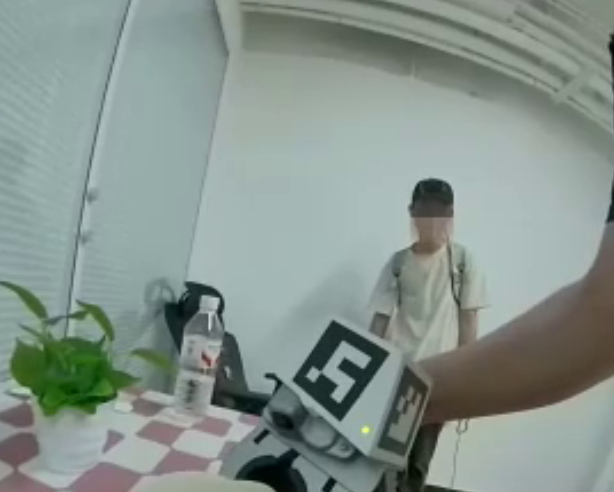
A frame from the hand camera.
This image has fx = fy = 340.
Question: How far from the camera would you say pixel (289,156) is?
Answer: 7.0 feet

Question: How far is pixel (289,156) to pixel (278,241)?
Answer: 1.7 feet

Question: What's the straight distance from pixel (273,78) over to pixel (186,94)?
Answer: 3.0 feet

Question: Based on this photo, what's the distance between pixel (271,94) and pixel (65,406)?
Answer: 7.4 feet

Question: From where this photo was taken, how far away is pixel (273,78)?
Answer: 7.4 feet

